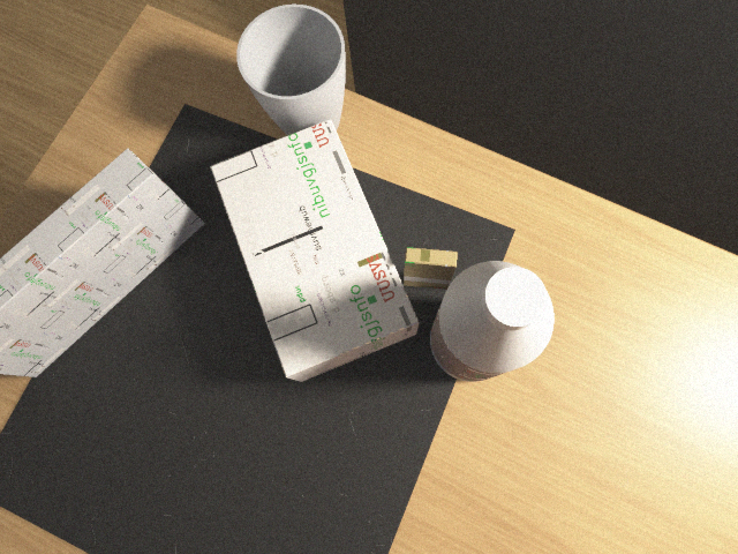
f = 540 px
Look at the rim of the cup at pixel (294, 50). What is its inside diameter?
Around 7.5 centimetres
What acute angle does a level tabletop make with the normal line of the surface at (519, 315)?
Around 90°
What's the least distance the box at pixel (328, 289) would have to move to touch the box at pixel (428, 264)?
Around 0.6 centimetres
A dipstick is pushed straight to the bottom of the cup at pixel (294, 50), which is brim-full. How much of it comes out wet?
Around 9.0 centimetres
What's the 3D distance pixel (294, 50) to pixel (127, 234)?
Around 20.1 centimetres
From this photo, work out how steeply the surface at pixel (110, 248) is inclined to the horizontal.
Around 90°
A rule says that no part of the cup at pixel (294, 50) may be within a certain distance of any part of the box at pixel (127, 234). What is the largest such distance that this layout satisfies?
Around 9.3 centimetres
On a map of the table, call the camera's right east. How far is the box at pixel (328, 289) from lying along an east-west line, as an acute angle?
Around 68°
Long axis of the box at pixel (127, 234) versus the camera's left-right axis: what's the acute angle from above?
Around 45°
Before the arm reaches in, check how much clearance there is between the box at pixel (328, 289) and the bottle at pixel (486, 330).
Around 1.1 centimetres
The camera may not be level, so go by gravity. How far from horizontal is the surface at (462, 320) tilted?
Around 60°
